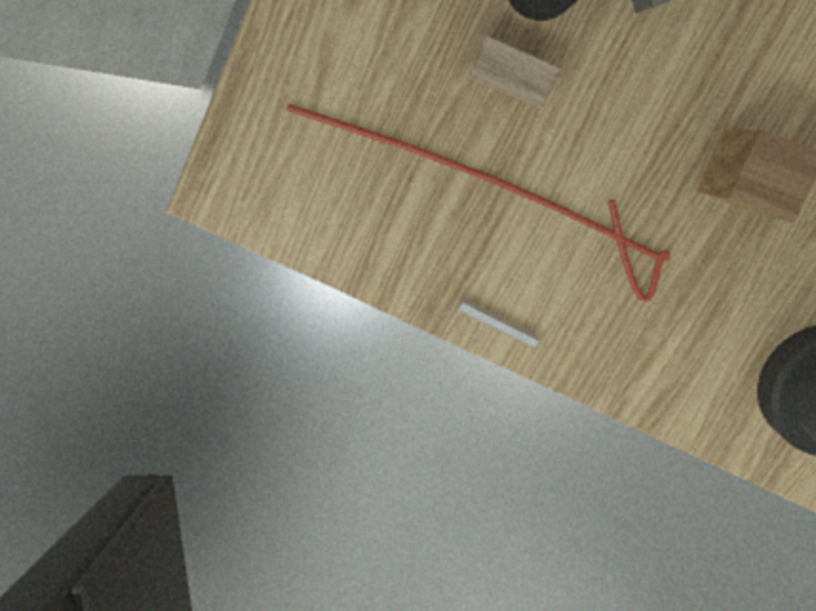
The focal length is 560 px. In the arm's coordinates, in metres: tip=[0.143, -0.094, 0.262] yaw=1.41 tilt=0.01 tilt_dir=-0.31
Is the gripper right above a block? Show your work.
Block: at (514, 73)
Where the gripper would land: (457, 221)
Offset right in the picture ≈ 0.035 m
Offset up in the picture ≈ 0.088 m
Picture right, in the arm's axes = (cos(yaw), sin(yaw)) = (cos(1.41), sin(1.41)) = (0.160, 0.987)
Picture up, in the arm's axes = (-sin(yaw), cos(yaw)) = (-0.987, 0.160)
Move = offset right · picture right + offset up · picture up = 0.035 · (0.160, 0.987) + 0.088 · (-0.987, 0.160) = (-0.081, 0.049) m
Goal = tip + move = (0.143, -0.094) + (-0.081, 0.049) = (0.062, -0.045) m
Distance to move = √((-0.081)² + 0.049²) = 0.095 m
Lined up (within 0.02 m)? 0.095 ≥ 0.02, so no
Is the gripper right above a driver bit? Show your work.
Driver bit: at (497, 322)
Where the gripper would land: (457, 221)
Offset right in the picture ≈ 0.024 m
Offset up in the picture ≈ -0.067 m
Picture right, in the arm's axes = (cos(yaw), sin(yaw)) = (cos(1.41), sin(1.41)) = (0.160, 0.987)
Picture up, in the arm's axes = (-sin(yaw), cos(yaw)) = (-0.987, 0.160)
Move = offset right · picture right + offset up · picture up = 0.024 · (0.160, 0.987) + (-0.067) · (-0.987, 0.160) = (0.070, 0.013) m
Goal = tip + move = (0.143, -0.094) + (0.070, 0.013) = (0.213, -0.081) m
Distance to move = √(0.070² + 0.013²) = 0.071 m
Lined up (within 0.02 m)? 0.071 ≥ 0.02, so no
